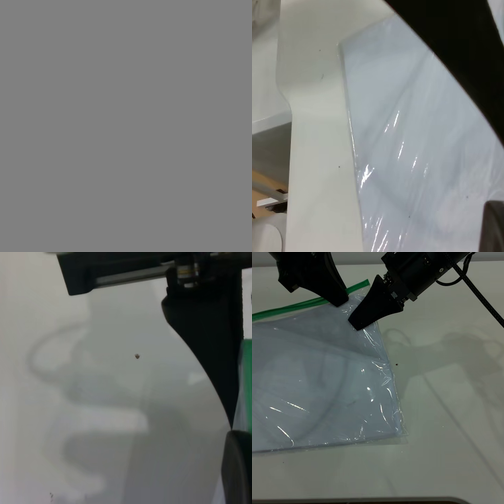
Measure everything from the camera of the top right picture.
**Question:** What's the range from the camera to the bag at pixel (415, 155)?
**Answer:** approx. 11.9 inches

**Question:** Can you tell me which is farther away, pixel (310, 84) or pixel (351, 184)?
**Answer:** pixel (310, 84)

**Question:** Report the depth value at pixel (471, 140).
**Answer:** approx. 11.1 inches

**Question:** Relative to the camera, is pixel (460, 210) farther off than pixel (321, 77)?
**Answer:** no

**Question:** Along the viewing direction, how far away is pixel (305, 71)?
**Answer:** approx. 15.9 inches

